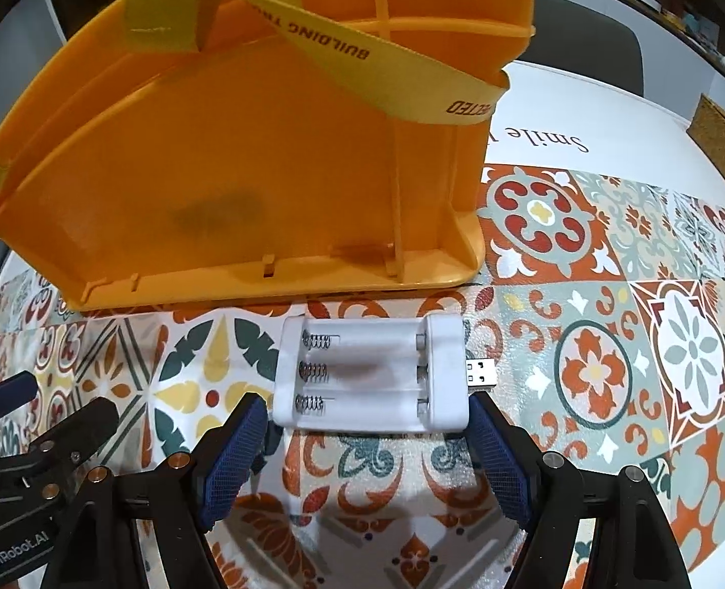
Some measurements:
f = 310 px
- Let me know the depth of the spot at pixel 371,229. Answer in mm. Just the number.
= 126
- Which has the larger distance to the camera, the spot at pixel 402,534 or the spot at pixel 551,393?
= spot at pixel 551,393
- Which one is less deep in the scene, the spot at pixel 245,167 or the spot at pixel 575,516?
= spot at pixel 575,516
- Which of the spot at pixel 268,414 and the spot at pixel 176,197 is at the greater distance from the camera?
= spot at pixel 268,414
